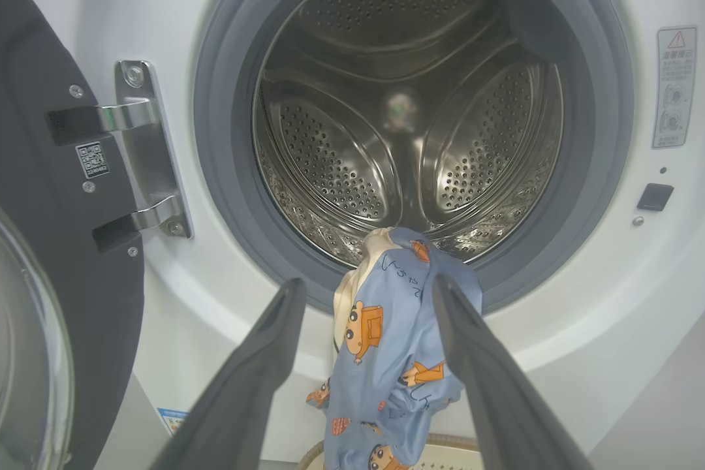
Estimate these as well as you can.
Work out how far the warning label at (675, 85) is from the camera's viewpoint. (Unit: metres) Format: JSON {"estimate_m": 0.218}
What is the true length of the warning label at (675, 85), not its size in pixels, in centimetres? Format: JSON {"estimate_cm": 8.3}
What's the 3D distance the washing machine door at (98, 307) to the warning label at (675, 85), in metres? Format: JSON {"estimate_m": 0.443}
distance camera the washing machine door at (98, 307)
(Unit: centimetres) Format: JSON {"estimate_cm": 22.5}
